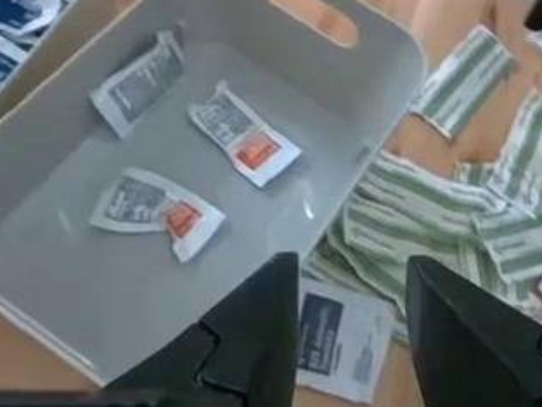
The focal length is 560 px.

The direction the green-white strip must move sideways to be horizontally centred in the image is left.
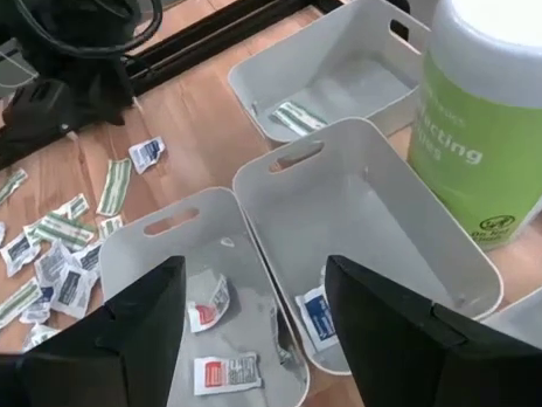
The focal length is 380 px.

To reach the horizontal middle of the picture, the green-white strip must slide right.
